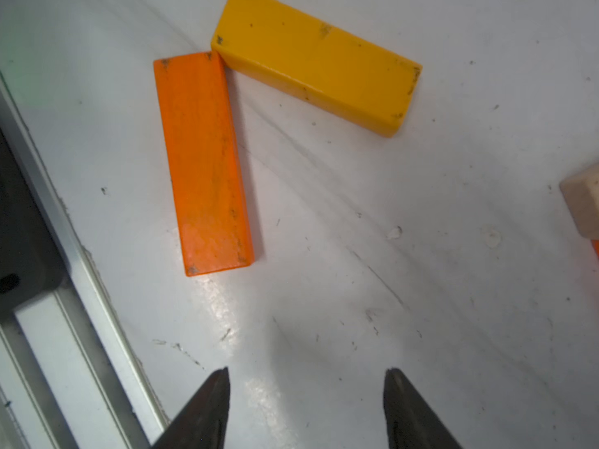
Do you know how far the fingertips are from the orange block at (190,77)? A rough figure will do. 12 centimeters from the fingertips.
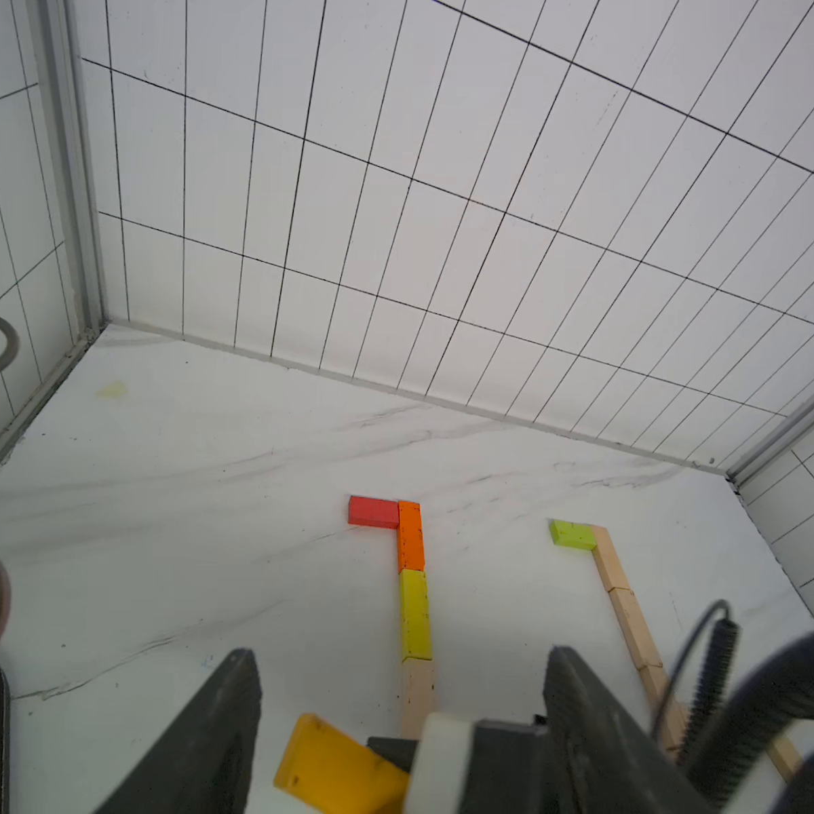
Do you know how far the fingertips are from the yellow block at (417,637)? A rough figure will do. 40 centimeters from the fingertips.
